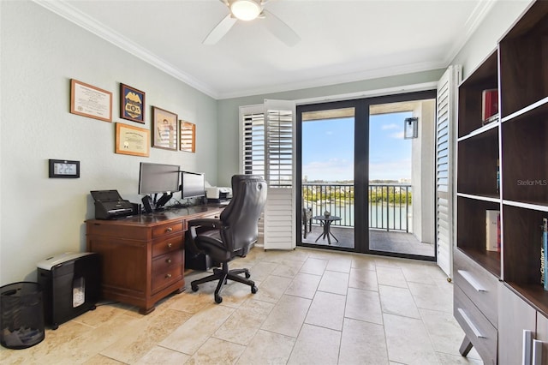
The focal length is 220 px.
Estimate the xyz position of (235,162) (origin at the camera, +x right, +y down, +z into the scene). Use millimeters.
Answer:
(-671, -354, 3939)

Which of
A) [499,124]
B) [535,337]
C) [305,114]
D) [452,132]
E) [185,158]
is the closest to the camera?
[535,337]

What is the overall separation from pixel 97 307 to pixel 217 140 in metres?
2.85

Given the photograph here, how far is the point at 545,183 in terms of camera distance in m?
0.98

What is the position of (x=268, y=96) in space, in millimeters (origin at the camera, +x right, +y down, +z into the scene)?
(-94, -1447, 3764)

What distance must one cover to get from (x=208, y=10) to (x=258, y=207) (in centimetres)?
185

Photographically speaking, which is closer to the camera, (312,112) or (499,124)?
(499,124)

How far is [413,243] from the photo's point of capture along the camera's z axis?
12.7 feet

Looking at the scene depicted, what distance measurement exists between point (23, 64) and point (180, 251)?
1.94m

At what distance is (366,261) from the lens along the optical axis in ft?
10.0

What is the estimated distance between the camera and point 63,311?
1.71 meters

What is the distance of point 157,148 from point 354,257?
10.1 ft

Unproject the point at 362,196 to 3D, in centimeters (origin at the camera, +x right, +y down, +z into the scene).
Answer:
(129, 21, 327)

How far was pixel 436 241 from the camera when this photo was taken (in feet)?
9.73

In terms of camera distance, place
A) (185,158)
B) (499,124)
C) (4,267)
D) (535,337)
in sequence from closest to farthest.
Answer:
(535,337) → (499,124) → (4,267) → (185,158)

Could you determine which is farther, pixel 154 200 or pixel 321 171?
pixel 321 171

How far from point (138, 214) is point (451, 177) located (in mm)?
3428

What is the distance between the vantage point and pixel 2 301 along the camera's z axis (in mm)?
1452

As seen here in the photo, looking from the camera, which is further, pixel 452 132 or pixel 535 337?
pixel 452 132

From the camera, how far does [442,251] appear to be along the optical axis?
2719 mm

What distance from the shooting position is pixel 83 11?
78.3 inches

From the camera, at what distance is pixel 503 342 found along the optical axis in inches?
37.2

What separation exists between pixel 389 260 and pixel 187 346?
2.71 metres
